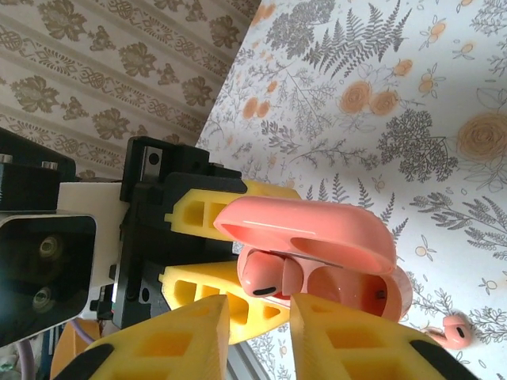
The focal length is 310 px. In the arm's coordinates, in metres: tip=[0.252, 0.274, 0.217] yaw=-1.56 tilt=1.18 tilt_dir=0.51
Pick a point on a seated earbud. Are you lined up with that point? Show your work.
Seated earbud: pixel (266, 277)
Going straight down, the gripper lands at: (481, 332)
Error right in the picture ≈ -0.003 m
Error up in the picture ≈ 0.010 m
Picture right, in the arm's axes = (cos(yaw), sin(yaw)) = (cos(-1.56), sin(-1.56)) = (0.011, -1.000)
Picture up, in the arm's axes = (-sin(yaw), cos(yaw)) = (1.000, 0.011)
Move = error right × picture right + error up × picture up = -0.003 × (0.011, -1.000) + 0.010 × (1.000, 0.011) = (0.010, 0.003) m
New position = tip + move = (0.252, 0.274) + (0.010, 0.003) = (0.262, 0.277) m
Distance to move = √(0.010² + 0.003²) = 0.010 m
Lined up (within 0.02 m)? 0.010 < 0.02, so yes
